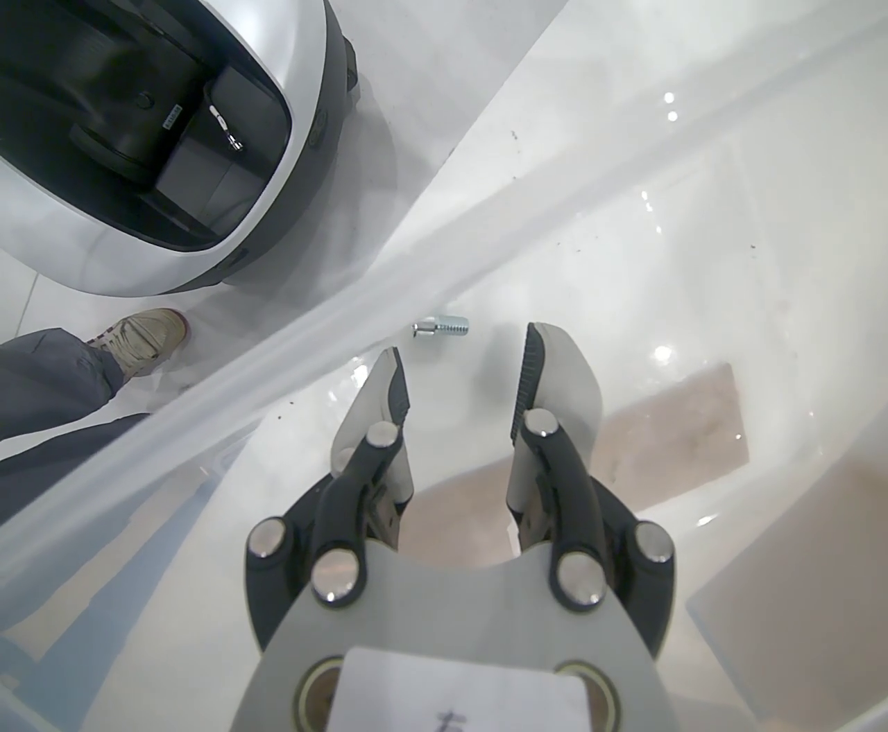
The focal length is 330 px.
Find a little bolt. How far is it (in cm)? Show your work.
Position in the image: (442, 327)
Edge pixels: (412, 326), (468, 324)
Size in pixels = √((468 − 412)² + (326 − 324)²) = 56 px
Real size ≈ 2.2 cm
Distance = focal length × real size / size in pixels = 330 × 2.2 / 56 = 13.0 cm
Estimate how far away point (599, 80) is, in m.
0.116
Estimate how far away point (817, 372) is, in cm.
15.3
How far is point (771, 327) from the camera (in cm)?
14.5
